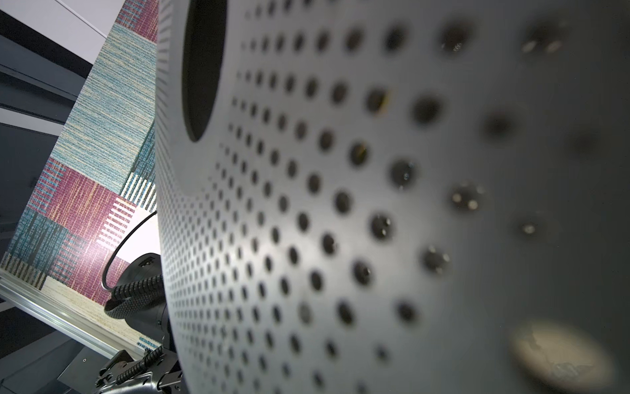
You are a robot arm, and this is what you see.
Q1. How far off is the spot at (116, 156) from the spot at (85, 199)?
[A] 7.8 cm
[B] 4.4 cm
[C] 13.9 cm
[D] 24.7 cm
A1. C

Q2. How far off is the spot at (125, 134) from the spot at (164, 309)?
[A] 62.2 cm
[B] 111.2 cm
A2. A

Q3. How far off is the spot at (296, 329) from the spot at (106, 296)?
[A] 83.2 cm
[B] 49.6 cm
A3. A

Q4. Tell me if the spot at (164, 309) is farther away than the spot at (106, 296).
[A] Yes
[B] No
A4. B

